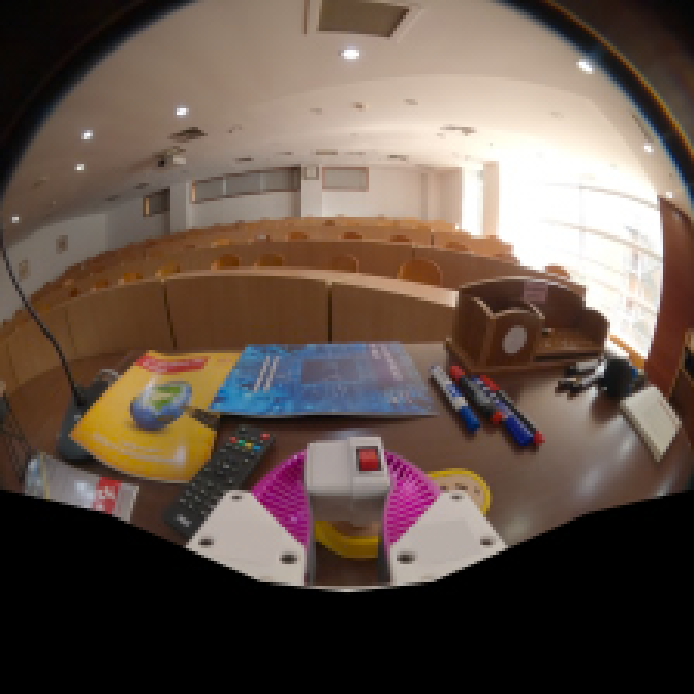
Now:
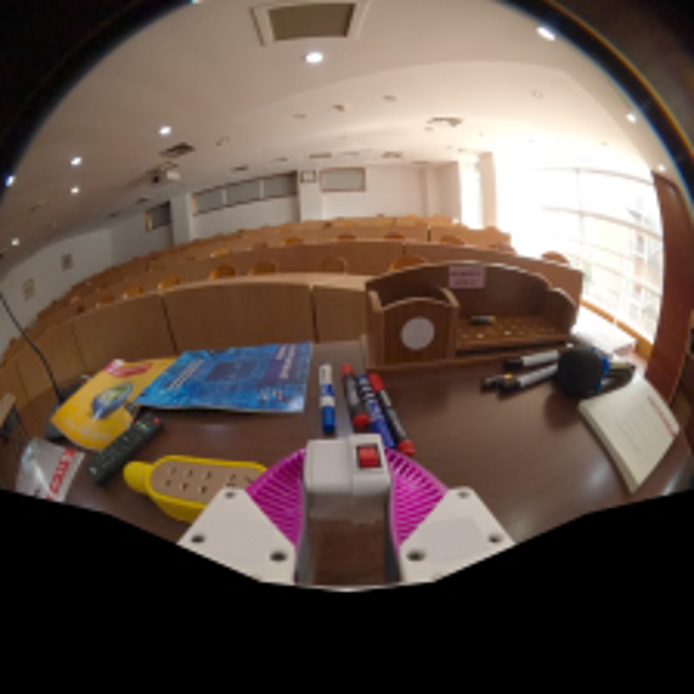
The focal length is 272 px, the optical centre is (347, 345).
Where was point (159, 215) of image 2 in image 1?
[157, 202]
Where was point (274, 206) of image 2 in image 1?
[273, 199]
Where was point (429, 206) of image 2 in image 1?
[428, 210]
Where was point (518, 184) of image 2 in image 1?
[521, 195]
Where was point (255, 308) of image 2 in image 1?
[265, 301]
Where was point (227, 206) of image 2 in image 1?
[227, 196]
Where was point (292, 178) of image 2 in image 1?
[294, 173]
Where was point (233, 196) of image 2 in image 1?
[233, 187]
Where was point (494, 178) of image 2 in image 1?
[497, 187]
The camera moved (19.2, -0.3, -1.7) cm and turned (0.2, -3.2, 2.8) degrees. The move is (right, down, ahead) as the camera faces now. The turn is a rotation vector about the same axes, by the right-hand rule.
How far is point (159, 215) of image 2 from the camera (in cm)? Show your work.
In image 1: (157, 202)
Lens distortion: too large to triangulate
Depth ≈ 557.9 cm
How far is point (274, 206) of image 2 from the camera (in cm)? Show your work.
In image 1: (273, 199)
Lens distortion: too large to triangulate
Depth ≈ 612.1 cm
